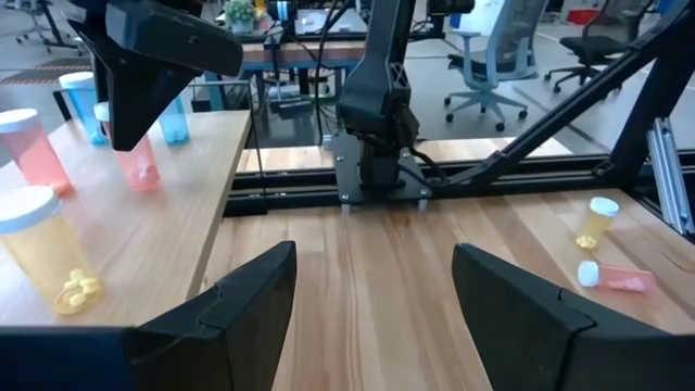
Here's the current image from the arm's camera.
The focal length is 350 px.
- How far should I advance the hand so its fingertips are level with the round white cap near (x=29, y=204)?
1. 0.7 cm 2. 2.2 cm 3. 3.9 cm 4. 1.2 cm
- 3
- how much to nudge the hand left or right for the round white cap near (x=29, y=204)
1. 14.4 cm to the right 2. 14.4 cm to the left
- 2
